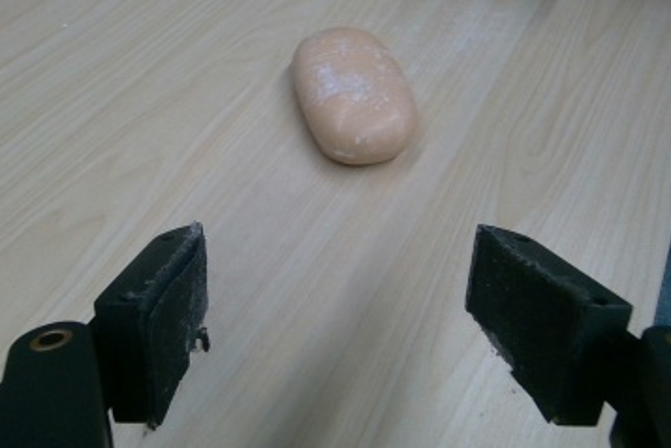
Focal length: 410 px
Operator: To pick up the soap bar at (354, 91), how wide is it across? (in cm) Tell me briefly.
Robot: 5.6 cm
